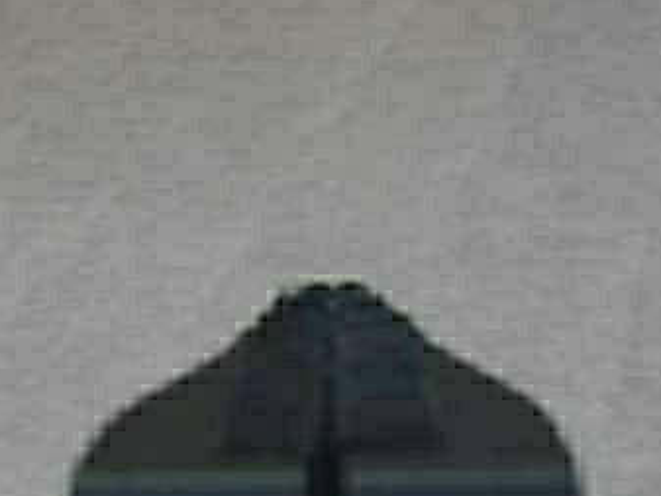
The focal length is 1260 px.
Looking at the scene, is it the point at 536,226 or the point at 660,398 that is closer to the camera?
the point at 660,398

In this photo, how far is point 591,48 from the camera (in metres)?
3.166

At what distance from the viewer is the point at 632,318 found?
206.5 cm

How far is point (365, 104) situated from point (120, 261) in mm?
817

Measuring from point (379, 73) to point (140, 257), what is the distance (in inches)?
38.11

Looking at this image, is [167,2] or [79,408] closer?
[79,408]

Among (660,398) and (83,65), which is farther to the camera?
(83,65)

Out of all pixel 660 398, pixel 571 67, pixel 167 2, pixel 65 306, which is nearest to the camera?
pixel 660 398

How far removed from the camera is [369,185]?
8.655 feet

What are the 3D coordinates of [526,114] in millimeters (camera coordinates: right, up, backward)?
(441, 301, -2854)

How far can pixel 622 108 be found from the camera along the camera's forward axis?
280.7 centimetres

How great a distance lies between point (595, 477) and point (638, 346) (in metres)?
0.332

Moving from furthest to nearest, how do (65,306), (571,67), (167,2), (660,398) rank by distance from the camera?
(167,2)
(571,67)
(65,306)
(660,398)

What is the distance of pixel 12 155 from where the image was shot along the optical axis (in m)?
3.054

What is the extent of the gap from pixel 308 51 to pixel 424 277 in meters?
1.293

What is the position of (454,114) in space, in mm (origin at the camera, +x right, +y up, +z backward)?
(282, 306, -2909)

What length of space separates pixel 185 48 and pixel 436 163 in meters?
1.159

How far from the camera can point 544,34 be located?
328.9 cm

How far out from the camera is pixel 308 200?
103.03 inches

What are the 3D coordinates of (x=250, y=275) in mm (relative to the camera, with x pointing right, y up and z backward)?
(-149, -51, -2376)

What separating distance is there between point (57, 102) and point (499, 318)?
5.399 ft

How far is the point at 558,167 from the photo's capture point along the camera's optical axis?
2.589 meters

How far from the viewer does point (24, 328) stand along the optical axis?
2319 mm
